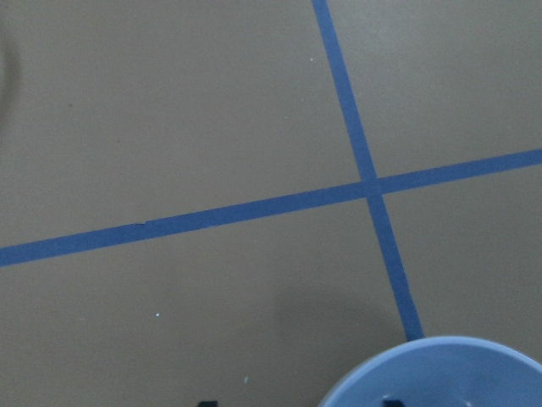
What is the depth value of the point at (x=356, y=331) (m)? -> Around 0.213 m
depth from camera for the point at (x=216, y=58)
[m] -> Around 0.248 m
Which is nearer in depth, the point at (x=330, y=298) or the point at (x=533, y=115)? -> The point at (x=330, y=298)
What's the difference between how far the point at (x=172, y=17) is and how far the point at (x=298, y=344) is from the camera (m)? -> Around 0.044 m
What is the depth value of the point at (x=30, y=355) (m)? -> Around 0.195 m
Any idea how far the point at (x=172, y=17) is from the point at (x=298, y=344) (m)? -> Around 0.214 m
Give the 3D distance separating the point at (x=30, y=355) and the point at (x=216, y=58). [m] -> Around 0.196 m
